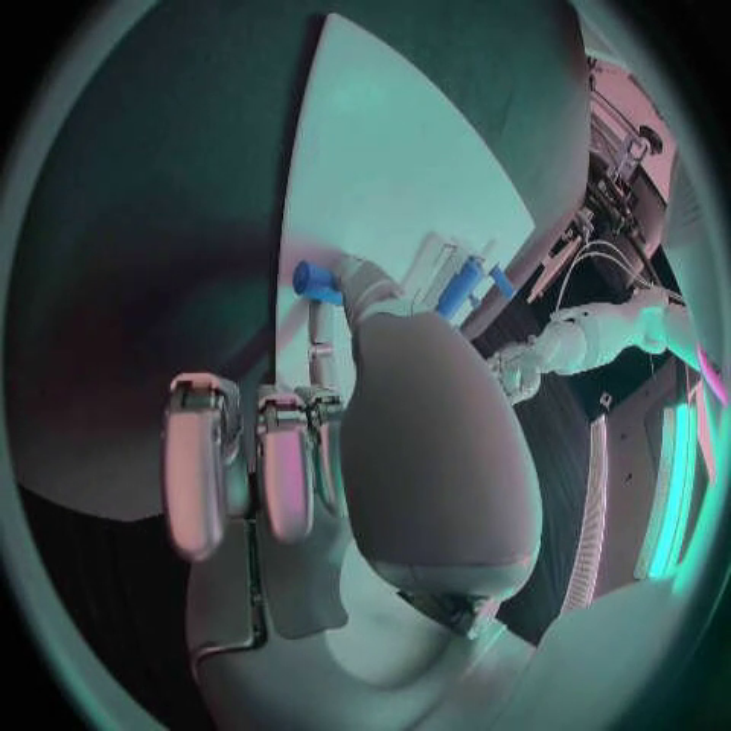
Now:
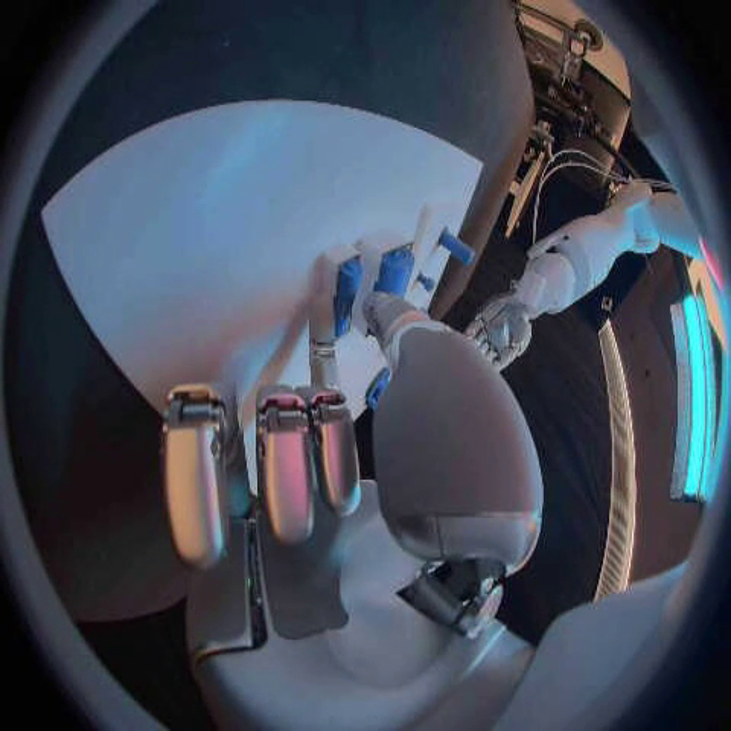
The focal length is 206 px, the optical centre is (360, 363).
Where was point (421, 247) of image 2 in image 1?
[483, 268]
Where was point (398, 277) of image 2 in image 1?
[475, 276]
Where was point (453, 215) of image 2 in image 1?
[504, 254]
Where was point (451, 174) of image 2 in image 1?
[516, 222]
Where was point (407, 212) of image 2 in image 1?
[484, 234]
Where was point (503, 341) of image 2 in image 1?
[514, 383]
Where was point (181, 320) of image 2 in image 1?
[348, 201]
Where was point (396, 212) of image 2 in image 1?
[479, 230]
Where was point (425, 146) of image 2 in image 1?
[510, 193]
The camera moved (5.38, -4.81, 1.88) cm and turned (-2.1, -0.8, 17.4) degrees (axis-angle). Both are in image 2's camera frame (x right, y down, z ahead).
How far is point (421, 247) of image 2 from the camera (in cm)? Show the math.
Same point in image 1: (483, 268)
Lens distortion: too large to triangulate
Estimated depth ~ 19.6 cm
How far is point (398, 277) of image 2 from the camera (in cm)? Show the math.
Same point in image 1: (475, 276)
Lens distortion: too large to triangulate
Estimated depth ~ 13.7 cm
